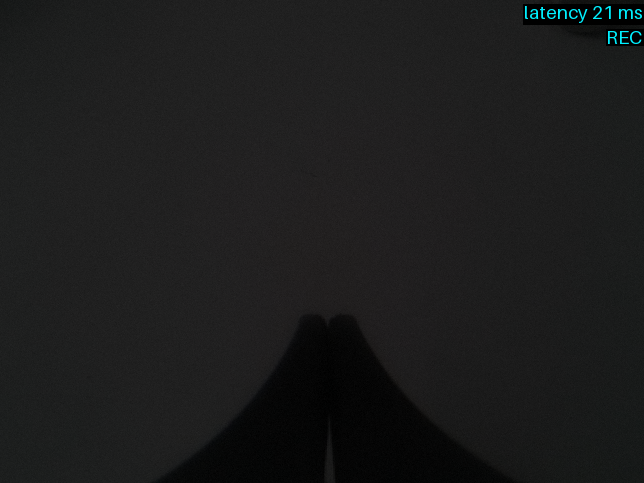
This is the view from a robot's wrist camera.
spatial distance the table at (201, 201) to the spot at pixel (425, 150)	5.7 in.
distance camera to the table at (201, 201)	12.2 in.
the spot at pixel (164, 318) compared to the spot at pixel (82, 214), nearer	The spot at pixel (164, 318).
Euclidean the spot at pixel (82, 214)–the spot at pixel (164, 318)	4.2 in.
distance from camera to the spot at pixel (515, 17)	15.8 in.
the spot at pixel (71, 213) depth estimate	12.5 in.
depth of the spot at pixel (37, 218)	12.5 in.
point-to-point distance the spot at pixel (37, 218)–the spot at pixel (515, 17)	15.1 in.
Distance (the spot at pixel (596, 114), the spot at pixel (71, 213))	13.4 in.
